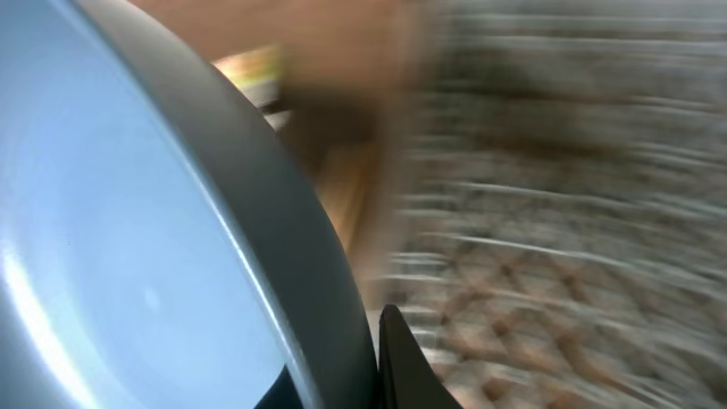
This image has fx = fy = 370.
- How far away does point (x=52, y=225) sit from the point where this was shot?
- Roughly 137 millimeters.
- Camera-to-point (x=349, y=161) range?
- Roughly 420 millimeters.
- Report the point-to-point distance between point (x=462, y=206) and point (x=349, y=161).
- Roughly 134 millimeters.
- For this image, determine the depth of point (x=356, y=168).
- Roughly 416 millimeters.
- is point (x=654, y=282) nearer to camera compared to point (x=262, y=23)
(Y/N)
- Y.
- Looking at this photo, what's the depth of point (x=364, y=77)?
- Roughly 445 millimeters.
